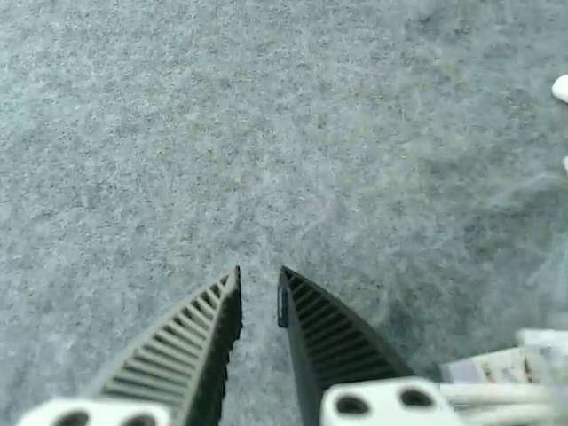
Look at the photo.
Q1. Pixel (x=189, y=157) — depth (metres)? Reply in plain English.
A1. The z-distance from the camera to pixel (x=189, y=157) is 0.203 m.

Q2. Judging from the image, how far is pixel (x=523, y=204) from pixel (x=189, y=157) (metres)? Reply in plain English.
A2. Pixel (x=523, y=204) and pixel (x=189, y=157) sit about 0.155 m from each other.

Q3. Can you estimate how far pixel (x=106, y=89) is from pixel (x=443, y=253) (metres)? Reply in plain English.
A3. Between pixel (x=443, y=253) and pixel (x=106, y=89), the distance is 0.202 m.

